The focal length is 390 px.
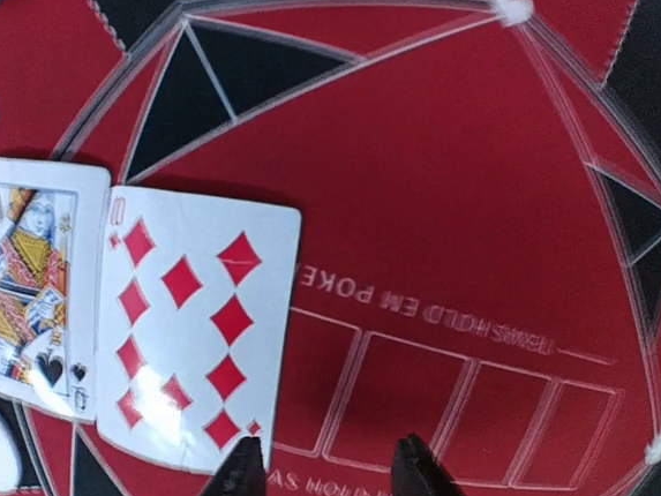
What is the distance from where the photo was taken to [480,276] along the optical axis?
0.12 m

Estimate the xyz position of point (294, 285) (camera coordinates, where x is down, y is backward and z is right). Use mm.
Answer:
(11, -112, -10)

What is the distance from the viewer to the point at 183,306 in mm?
110

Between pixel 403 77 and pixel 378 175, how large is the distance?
3.3 cm

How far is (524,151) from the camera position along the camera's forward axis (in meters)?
0.12

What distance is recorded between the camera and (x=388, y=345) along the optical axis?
4.50 inches

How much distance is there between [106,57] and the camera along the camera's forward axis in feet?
0.35

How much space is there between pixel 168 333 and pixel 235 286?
2.6 centimetres

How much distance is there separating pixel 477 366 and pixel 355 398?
40mm

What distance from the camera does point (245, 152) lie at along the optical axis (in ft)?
0.36

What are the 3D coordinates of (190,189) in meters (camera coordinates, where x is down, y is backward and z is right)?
(-0.017, -0.110, -0.041)

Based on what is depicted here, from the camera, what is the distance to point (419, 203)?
0.11m

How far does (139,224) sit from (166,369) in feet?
0.15

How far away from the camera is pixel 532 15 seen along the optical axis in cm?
11.4

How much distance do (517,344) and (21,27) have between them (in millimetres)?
218

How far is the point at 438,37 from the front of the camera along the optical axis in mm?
113

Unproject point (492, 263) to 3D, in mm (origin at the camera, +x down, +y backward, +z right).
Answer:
(5, -116, 50)

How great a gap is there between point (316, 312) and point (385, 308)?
0.067 ft
